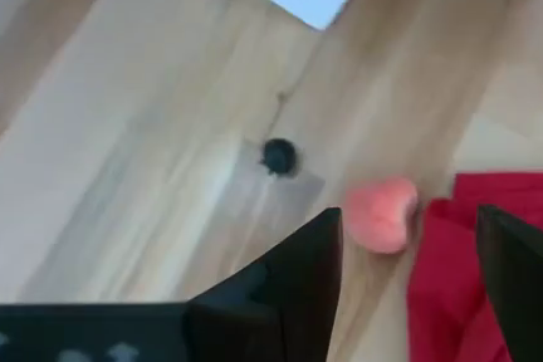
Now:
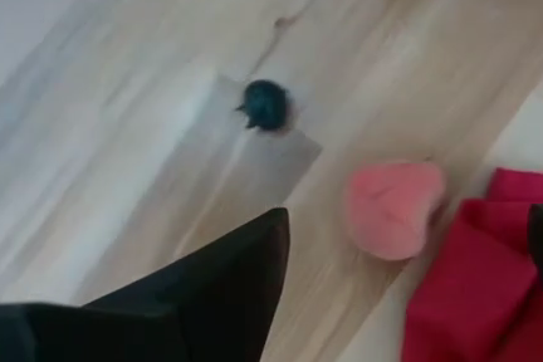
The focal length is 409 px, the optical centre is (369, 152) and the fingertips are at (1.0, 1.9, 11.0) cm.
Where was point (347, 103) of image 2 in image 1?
[339, 145]
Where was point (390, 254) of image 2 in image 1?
[386, 249]
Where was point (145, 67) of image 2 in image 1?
[190, 144]
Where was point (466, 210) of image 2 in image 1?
[436, 209]
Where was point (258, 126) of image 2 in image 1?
[276, 172]
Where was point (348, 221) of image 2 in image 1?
[352, 230]
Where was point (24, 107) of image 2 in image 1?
[111, 186]
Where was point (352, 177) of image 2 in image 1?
[349, 197]
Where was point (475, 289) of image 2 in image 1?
[450, 262]
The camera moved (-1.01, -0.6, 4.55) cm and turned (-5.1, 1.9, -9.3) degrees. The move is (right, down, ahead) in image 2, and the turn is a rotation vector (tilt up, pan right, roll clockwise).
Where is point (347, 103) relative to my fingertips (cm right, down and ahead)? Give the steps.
In image 1: (339, 145)
Lens distortion: small
Without the rotation = (339, 145) rotated by (5.1, -1.9, 9.3) degrees = (330, 103)
Parallax in x = 330 - 347 = -17 px
Pixels from centre = 330 - 369 = -39 px
Depth = (focal length × move right - pixels from centre × move ahead) / parallax = (409 × (-1.01) - (-39) × 4.55) / (-17) = (-413.09 - (-177.45)) / (-17) = -235.64 / (-17) = 13.9 cm
Right of the camera = (x - centre x) × depth / focal length = (347 - 369) × 13.9 / 409 = -0.7 cm
Down from the camera = (y - centre y) × depth / focal length = (103 - 152) × 13.9 / 409 = -1.7 cm
Offset = (right, down, depth) - fingertips = (-0.7, -1.7, 13.9) - (1.0, 1.9, 11.0) = (-1.7, -3.6, 2.9) cm
Is that point where the fingertips would close? no
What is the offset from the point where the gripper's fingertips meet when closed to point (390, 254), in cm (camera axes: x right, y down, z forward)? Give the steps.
In image 1: (386, 249)
Lens distortion: small
Without the rotation = (386, 249) rotated by (5.1, -1.9, 9.3) degrees = (360, 212)
Parallax in y = 212 - 254 = -42 px
Pixels from centre = 212 - 152 = 60 px
Depth = (focal length × move down - pixels from centre × move ahead) / parallax = (409 × (-0.6) - 60 × 4.55) / (-42) = (-245.4 - 273) / (-42) = -518.4 / (-42) = 12.3 cm
Right of the camera = (x - centre x) × depth / focal length = (390 - 369) × 12.3 / 409 = 0.6 cm
Down from the camera = (y - centre y) × depth / focal length = (254 - 152) × 12.3 / 409 = 3.1 cm
Offset = (right, down, depth) - fingertips = (0.6, 3.1, 12.3) - (1.0, 1.9, 11.0) = (-0.4, 1.2, 1.3) cm
Is that point where the fingertips would close? maybe
